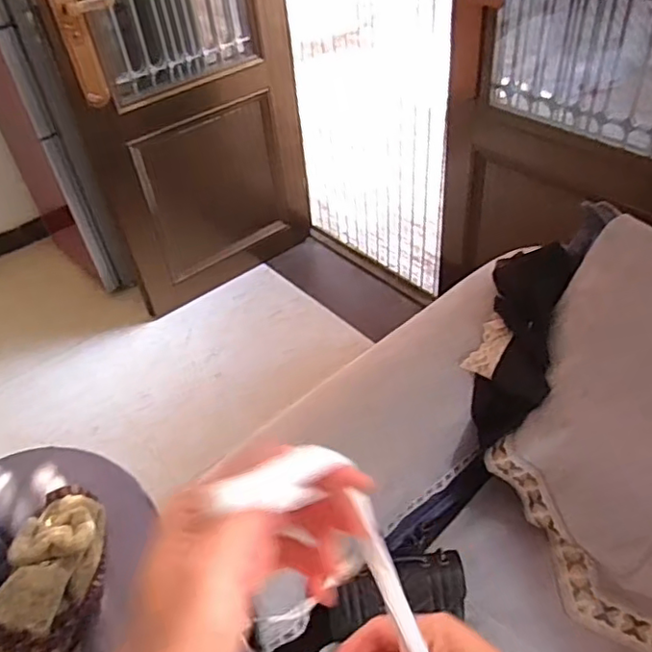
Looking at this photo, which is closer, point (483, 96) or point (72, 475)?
point (72, 475)

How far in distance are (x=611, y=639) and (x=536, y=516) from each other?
208 millimetres

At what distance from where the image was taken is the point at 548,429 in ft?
3.127

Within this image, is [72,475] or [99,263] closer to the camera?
[72,475]

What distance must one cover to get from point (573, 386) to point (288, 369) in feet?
3.757

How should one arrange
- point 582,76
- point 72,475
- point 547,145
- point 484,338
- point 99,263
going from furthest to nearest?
point 99,263, point 547,145, point 582,76, point 484,338, point 72,475

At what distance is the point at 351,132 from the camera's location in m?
2.190

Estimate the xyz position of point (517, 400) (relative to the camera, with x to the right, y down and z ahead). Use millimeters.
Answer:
(309, 120, 956)

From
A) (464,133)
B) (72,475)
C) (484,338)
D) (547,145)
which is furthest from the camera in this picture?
(464,133)

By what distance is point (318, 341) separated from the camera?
2.041m

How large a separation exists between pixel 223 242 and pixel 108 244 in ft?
1.520

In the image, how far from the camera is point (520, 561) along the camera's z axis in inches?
40.87

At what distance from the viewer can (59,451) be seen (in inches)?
35.57

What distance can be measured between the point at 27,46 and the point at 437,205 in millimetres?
1370

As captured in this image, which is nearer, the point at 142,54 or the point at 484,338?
the point at 484,338

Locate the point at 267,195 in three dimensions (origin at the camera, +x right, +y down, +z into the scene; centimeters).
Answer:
(-23.6, -52.8, 240.4)

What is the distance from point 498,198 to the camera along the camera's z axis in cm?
170.8

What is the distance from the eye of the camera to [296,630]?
928 mm

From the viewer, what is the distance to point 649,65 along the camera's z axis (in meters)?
1.216

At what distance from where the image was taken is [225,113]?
2.195m

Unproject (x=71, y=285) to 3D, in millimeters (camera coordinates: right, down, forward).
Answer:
(-1085, -174, 2532)

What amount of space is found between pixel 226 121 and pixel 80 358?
3.413 ft

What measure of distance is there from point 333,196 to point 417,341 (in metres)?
1.531
